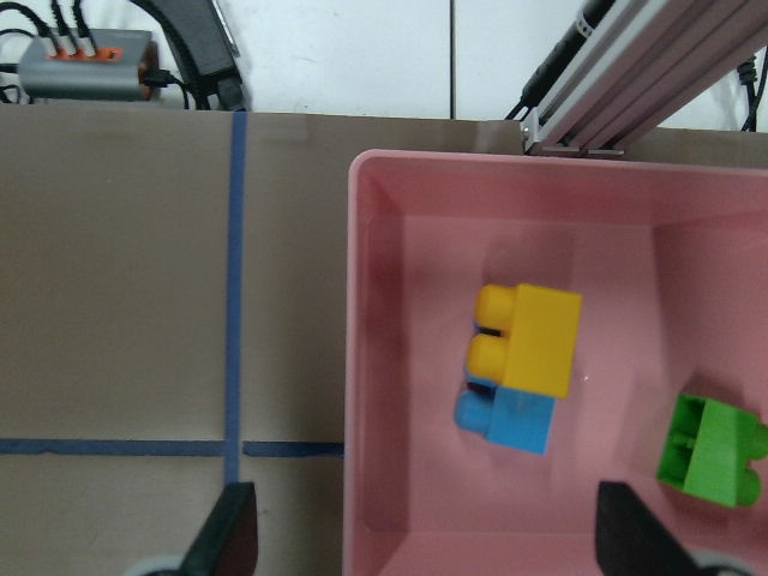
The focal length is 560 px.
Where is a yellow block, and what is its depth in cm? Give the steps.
Pixel: (529, 359)
Edge pixels: (516, 388), (531, 286)
Size in the image = √((531 − 516)² + (388 − 286)²) = 103 px
Actual size ≈ 5.9 cm
Distance = focal length × actual size ÷ size in the image = 560 × 5.9 ÷ 103 = 32.1 cm
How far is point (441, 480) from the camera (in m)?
0.372
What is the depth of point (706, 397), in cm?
38.7
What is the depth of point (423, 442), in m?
0.372
